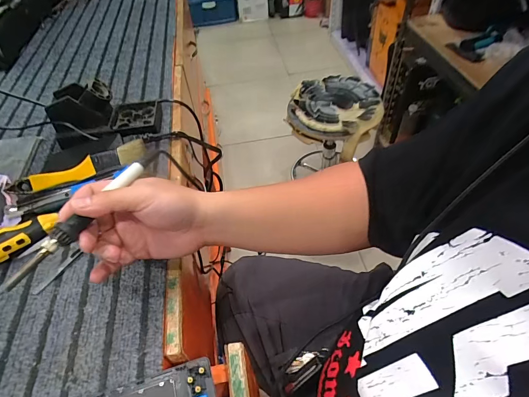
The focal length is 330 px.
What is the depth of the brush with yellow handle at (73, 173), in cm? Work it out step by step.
Opposite edges: (11, 191), (144, 145)
True size ≈ 20.0 cm
Apparent size = √((144 - 11)² + (191 - 145)²) = 141 px
Distance = focal length × true size / apparent size = 330 × 20.0 / 141 = 46.8 cm
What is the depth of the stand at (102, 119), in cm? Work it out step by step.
Opposite edges: (50, 123), (159, 103)
True size ≈ 18.0 cm
Apparent size = √((159 - 50)² + (123 - 103)²) = 111 px
Distance = focal length × true size / apparent size = 330 × 18.0 / 111 = 53.5 cm
